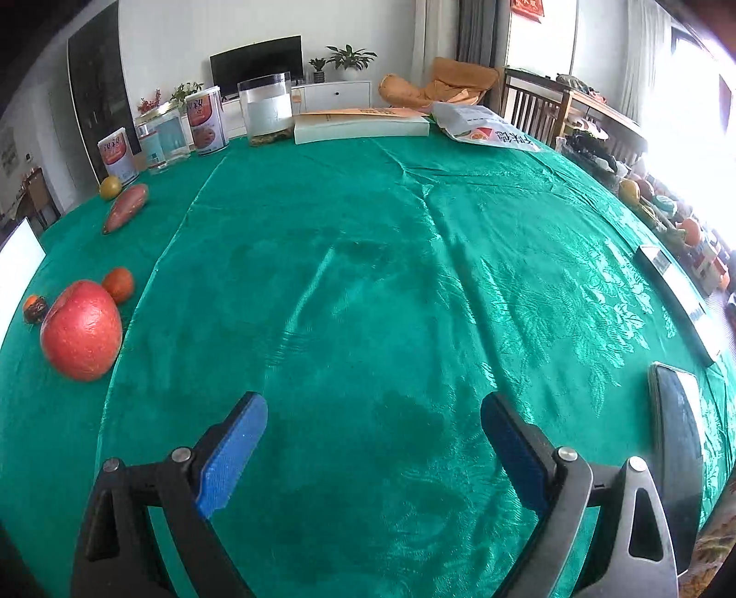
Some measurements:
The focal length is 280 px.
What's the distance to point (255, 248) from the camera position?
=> approx. 7.1 inches
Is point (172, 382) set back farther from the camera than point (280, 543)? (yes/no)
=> yes
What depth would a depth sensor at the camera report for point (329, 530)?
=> approx. 3.2 inches
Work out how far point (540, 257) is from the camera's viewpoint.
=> approx. 7.0 inches
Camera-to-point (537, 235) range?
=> approx. 7.7 inches
